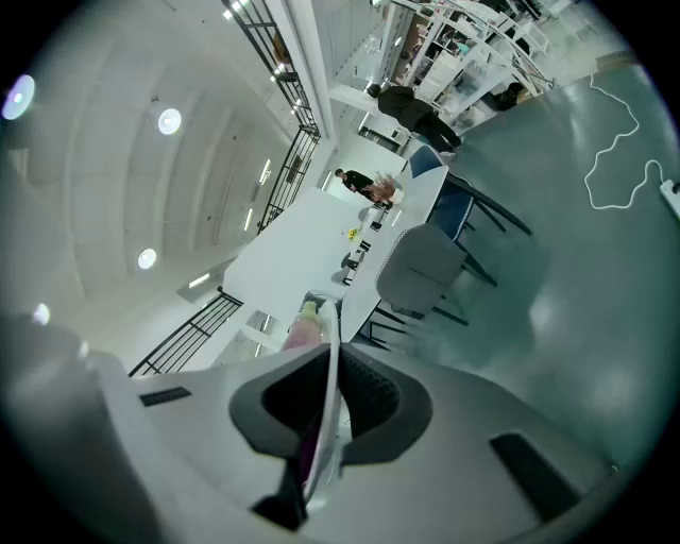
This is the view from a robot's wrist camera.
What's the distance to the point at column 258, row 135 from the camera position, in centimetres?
534.4 cm.

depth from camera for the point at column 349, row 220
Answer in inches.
Somewhere near 146.3 in.

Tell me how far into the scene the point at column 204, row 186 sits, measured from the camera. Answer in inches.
It's 175.0 in away.

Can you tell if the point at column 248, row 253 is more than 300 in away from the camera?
Nope.

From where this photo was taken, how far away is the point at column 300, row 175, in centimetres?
Maybe 514.9 cm.

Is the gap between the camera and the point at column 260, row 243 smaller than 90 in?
Nope.

